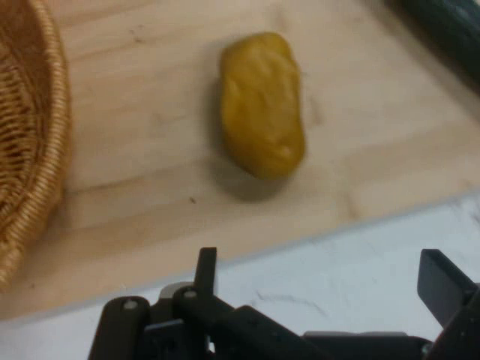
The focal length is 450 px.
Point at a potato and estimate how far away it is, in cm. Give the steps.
Pixel: (262, 127)
Endpoints: (255, 34), (267, 178)
Apparent span = sqrt((267 - 255)^2 + (178 - 34)^2) = 144 px
Actual span ≈ 9.4 cm
Depth = focal length * actual span / apparent span = 450 * 9.4 / 144 = 29.4 cm
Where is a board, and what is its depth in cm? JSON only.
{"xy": [155, 193], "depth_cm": 31.0}
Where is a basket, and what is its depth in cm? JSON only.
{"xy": [34, 82], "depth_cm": 30.7}
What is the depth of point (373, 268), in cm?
29.7
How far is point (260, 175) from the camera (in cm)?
28.9
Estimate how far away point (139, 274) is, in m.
0.301
